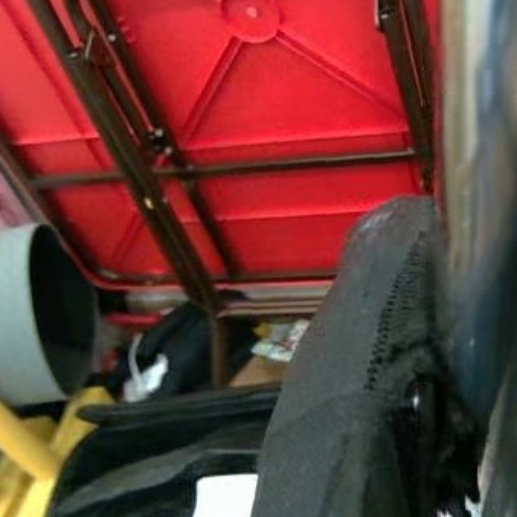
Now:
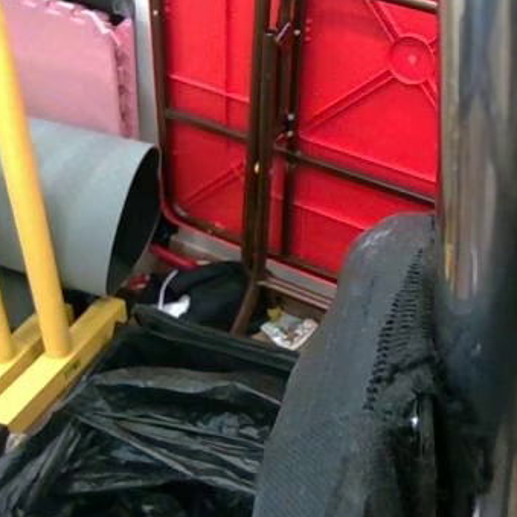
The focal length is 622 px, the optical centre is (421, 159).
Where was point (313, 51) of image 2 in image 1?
[143, 50]
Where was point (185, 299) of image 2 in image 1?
[161, 359]
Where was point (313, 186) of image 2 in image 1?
[226, 194]
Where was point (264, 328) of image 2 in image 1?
[256, 350]
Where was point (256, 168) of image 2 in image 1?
[149, 203]
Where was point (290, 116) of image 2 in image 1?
[158, 132]
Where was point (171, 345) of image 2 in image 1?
[134, 433]
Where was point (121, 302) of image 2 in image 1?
[99, 390]
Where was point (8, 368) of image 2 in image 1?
[3, 510]
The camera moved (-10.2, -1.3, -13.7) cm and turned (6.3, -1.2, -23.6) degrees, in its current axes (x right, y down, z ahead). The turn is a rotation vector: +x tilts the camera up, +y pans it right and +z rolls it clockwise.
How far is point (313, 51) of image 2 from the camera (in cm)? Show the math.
Same point in image 1: (143, 50)
Lens distortion: small
Corrected for the turn = (143, 50) rotated by (-6.3, 1.2, 23.6) degrees = (215, 22)
Shift in x = 215 − 313 = -98 px
Pixels from centre = 215 − 421 = -206 px
Depth = (focal length × move right − pixels from centre × move ahead) ÷ shift = (622 × (-10.2) − (-206) × (-13.7)) ÷ (-98) = (-6344.4 − 2822.2) ÷ (-98) = -9166.6 ÷ (-98) = 93.5 cm
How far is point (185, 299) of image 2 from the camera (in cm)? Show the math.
Same point in image 1: (161, 359)
Lens distortion: small
Corrected for the turn = (161, 359) rotated by (-6.3, 1.2, 23.6) degrees = (94, 310)
Shift in x = 94 − 185 = -91 px
Pixels from centre = 94 − 421 = -327 px
Depth = (focal length × move right − pixels from centre × move ahead) ÷ shift = (622 × (-10.2) − (-327) × (-13.7)) ÷ (-91) = (-6344.4 − 4479.9) ÷ (-91) = -10824.3 ÷ (-91) = 118.9 cm
